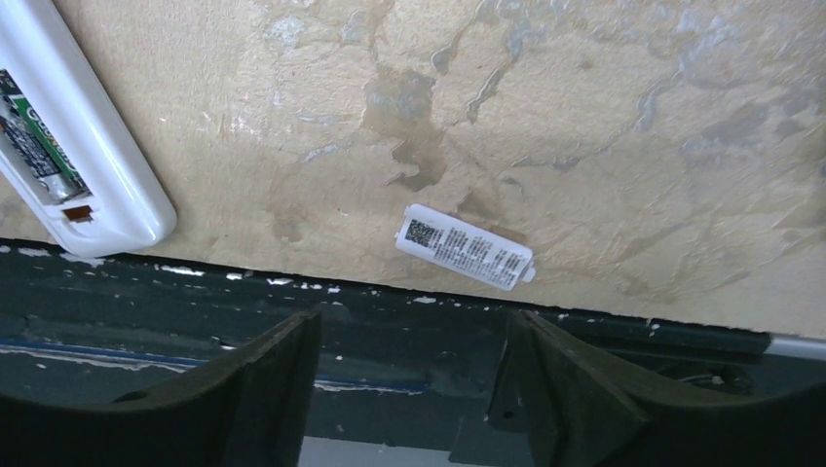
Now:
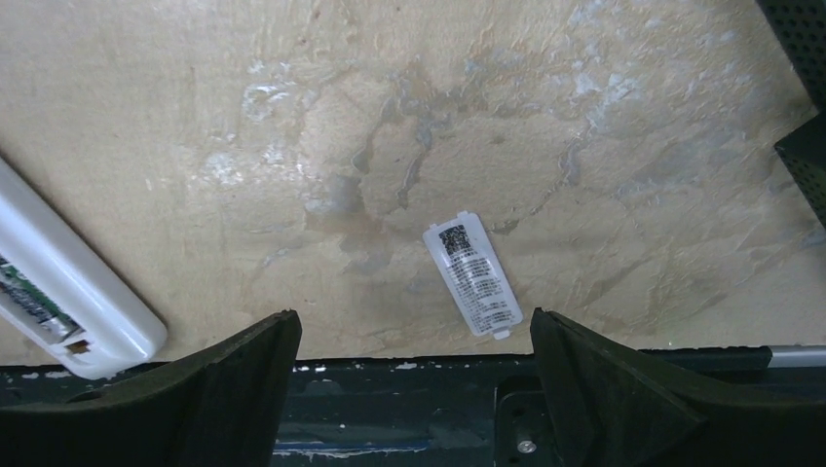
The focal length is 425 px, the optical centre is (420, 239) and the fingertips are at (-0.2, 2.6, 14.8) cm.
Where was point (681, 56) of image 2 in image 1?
[786, 10]
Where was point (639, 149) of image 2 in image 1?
[717, 103]
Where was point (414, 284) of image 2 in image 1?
[457, 210]
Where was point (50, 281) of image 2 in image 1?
[69, 132]
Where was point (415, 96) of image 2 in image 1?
[518, 0]
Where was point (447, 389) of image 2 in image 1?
[459, 332]
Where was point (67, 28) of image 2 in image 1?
out of view
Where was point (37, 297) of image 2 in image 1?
[42, 144]
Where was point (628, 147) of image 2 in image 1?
[707, 99]
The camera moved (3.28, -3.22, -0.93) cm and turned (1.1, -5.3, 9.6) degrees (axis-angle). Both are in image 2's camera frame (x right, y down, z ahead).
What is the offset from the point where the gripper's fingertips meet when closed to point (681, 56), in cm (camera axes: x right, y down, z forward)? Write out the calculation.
Same point in image 1: (786, 10)
Lens distortion: small
With the camera's turn undone = (786, 10) rotated by (-1.1, 5.3, -9.6) degrees = (807, -64)
Parallax in x = 807 - 681 = 126 px
Pixels from centre = 807 - 420 = 387 px
Depth = (focal length * move right - pixels from centre * move ahead) / parallax = (425 * 3.28 - 387 * (-0.93)) / 126 = (1394 - (-359.91)) / 126 = 1753.91 / 126 = 13.9 cm
Right of the camera ~ 8.7 cm
Down from the camera ~ -6.1 cm
Offset = (right, down, depth) - fingertips = (8.7, -6.1, 13.9) - (-0.2, 2.6, 14.8) = (8.9, -8.7, -0.9) cm
Would the fingertips close on that exact spot? no
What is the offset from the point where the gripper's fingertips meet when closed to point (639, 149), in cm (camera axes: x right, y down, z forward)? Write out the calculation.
Same point in image 1: (717, 103)
Lens distortion: small
With the camera's turn undone = (717, 103) rotated by (-1.1, 5.3, -9.6) degrees = (748, 49)
Parallax in x = 748 - 639 = 109 px
Pixels from centre = 748 - 420 = 328 px
Depth = (focal length * move right - pixels from centre * move ahead) / parallax = (425 * 3.28 - 328 * (-0.93)) / 109 = (1394 - (-305.04)) / 109 = 1699.04 / 109 = 15.6 cm
Right of the camera = (x - centre x) * depth / focal length = (639 - 420) * 15.6 / 425 = 8.0 cm
Down from the camera = (y - centre y) * depth / focal length = (149 - 239) * 15.6 / 425 = -3.3 cm
Offset = (right, down, depth) - fingertips = (8.0, -3.3, 15.6) - (-0.2, 2.6, 14.8) = (8.2, -5.9, 0.8) cm
Would the fingertips close on that exact spot? no
